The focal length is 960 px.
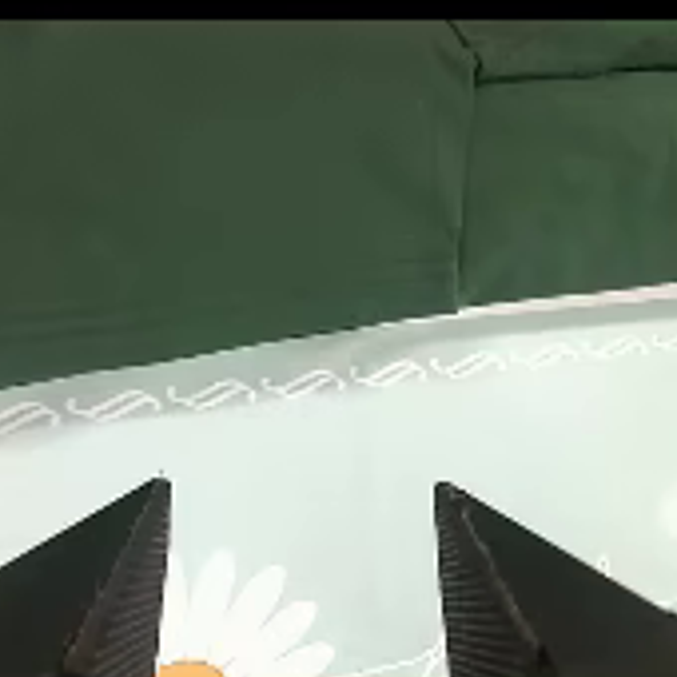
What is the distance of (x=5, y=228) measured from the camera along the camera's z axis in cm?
31.2

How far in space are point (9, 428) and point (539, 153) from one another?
22.7 centimetres

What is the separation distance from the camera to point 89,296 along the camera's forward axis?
0.32 m

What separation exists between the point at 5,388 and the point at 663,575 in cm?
28.5

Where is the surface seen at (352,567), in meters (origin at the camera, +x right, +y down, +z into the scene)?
(0.005, 0.087, 0.361)

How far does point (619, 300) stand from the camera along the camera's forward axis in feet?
1.33

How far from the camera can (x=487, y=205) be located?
1.242ft

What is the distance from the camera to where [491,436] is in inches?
15.06

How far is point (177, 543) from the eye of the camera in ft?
1.10

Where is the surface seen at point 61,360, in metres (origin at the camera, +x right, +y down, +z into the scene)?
(-0.093, 0.007, 0.319)

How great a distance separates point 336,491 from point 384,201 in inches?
4.36

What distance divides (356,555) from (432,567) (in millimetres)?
33

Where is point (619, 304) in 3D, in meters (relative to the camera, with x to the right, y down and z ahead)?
(0.118, -0.014, 0.404)

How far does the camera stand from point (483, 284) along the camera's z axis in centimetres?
37.9

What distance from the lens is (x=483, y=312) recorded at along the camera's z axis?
0.38m

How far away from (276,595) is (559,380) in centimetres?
14.4

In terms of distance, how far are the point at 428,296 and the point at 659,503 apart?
14.3 cm

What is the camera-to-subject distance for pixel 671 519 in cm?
41.7
